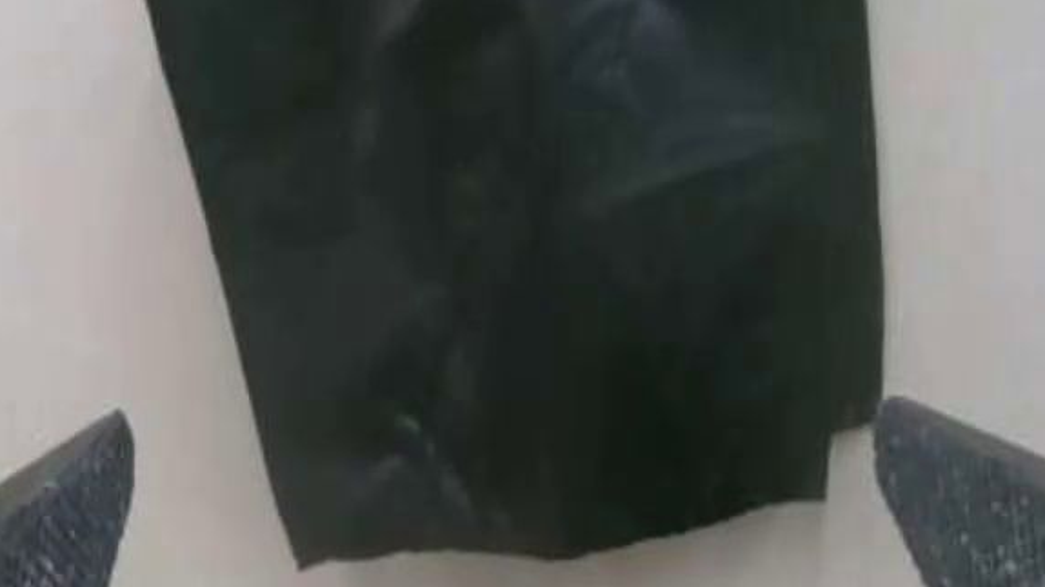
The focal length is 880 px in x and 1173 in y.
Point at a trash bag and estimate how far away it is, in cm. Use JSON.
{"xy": [511, 26], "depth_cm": 37.4}
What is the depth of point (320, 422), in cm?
46.3
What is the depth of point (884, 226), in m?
0.408
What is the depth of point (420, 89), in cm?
39.3
